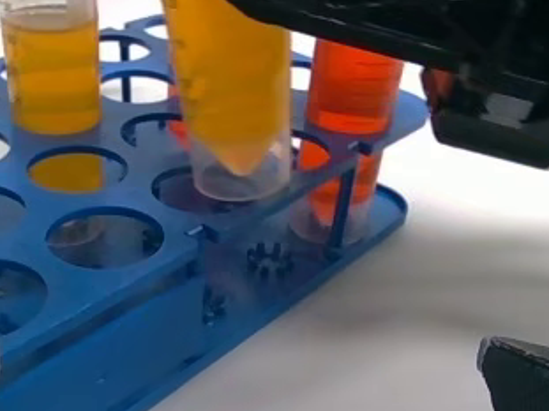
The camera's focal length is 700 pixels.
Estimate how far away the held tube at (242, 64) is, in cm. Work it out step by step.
Physical size ≈ 2.8 cm
Opposite edges: (175, 76), (288, 57)
Size in pixels = √((288 − 175)² + (76 − 57)²) = 115 px
Depth = focal length × physical size ÷ size in pixels = 700 × 2.8 ÷ 115 = 17.0 cm
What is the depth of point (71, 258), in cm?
16.9
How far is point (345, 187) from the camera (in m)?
0.215
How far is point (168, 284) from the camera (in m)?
0.166
